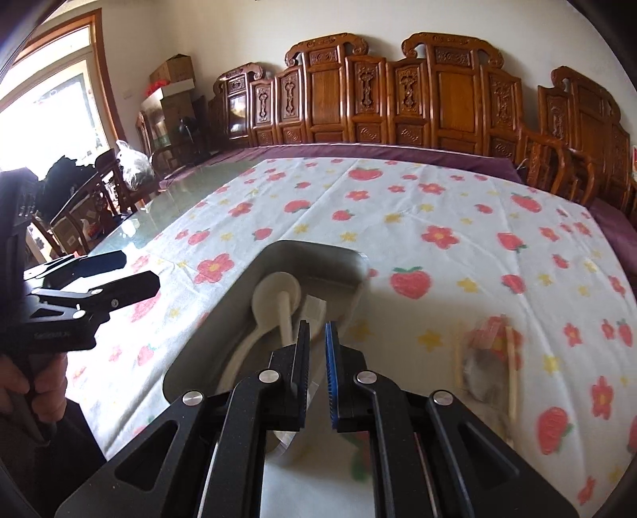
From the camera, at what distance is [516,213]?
0.342 meters

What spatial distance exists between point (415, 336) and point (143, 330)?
34.5 cm

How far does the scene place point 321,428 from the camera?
6.71 inches

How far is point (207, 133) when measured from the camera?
1.633m

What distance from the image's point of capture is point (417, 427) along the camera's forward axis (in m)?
0.064

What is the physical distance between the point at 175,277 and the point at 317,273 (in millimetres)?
240

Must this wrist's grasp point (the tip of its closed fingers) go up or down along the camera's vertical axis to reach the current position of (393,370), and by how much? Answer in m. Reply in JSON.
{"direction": "down", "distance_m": 0.054}

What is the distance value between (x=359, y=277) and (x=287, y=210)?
24.3cm

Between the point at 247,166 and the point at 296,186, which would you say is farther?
the point at 247,166

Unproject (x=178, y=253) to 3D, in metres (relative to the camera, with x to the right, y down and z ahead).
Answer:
(-0.261, -0.030, 0.408)

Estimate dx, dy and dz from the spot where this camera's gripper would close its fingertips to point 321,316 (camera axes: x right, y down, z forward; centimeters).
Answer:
(0.3, 1.0, 10.8)

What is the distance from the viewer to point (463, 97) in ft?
2.586

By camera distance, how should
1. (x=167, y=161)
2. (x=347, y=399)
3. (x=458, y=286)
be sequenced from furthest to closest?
(x=167, y=161), (x=458, y=286), (x=347, y=399)

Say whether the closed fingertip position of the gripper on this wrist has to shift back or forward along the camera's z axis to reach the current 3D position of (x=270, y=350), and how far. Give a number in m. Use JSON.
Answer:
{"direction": "forward", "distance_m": 0.105}

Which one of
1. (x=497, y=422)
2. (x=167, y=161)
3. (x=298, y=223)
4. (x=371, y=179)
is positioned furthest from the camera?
(x=167, y=161)

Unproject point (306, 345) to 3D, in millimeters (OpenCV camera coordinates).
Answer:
(-5, 33, 102)

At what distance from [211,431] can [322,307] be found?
18.0 cm

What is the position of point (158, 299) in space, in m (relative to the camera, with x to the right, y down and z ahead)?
(-0.244, 0.047, 0.318)

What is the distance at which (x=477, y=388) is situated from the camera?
0.164 m

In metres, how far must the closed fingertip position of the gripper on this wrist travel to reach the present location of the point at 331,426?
0.101

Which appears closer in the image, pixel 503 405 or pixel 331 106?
pixel 503 405

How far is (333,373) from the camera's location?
8.3 centimetres

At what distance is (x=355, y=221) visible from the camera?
38.4cm

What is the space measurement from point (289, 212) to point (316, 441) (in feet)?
1.210

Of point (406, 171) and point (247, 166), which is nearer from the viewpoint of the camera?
point (406, 171)

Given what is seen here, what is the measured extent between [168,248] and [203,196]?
245 mm

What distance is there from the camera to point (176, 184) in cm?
80.7
